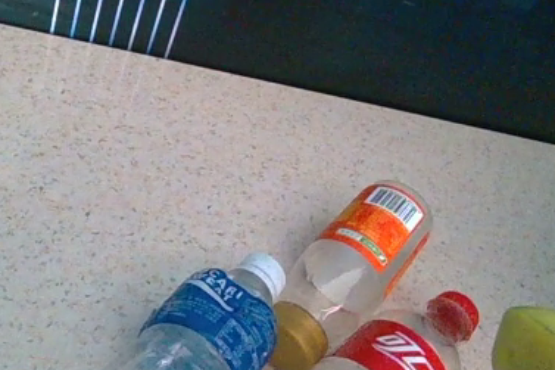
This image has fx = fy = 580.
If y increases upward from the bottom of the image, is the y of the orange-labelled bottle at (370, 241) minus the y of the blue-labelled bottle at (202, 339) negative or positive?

positive

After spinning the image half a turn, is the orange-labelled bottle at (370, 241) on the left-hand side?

yes

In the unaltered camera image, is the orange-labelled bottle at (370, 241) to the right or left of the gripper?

right

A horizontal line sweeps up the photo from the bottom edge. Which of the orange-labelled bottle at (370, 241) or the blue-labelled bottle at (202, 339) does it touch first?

the blue-labelled bottle

